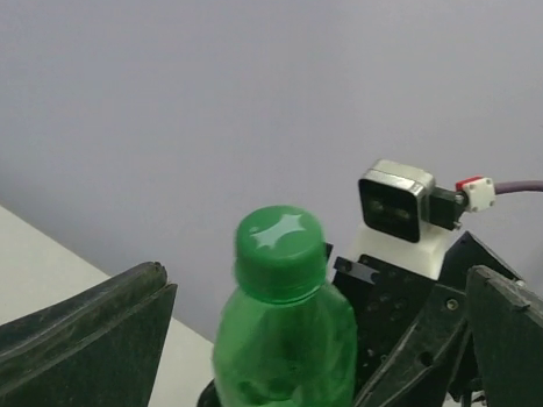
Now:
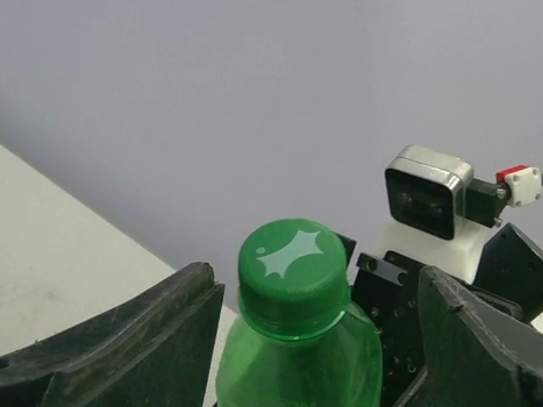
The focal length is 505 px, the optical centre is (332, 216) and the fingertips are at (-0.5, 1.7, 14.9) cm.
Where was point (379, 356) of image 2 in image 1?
[353, 332]
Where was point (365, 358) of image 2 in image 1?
[341, 331]
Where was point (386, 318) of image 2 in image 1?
[360, 313]
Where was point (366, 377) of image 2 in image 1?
[342, 346]
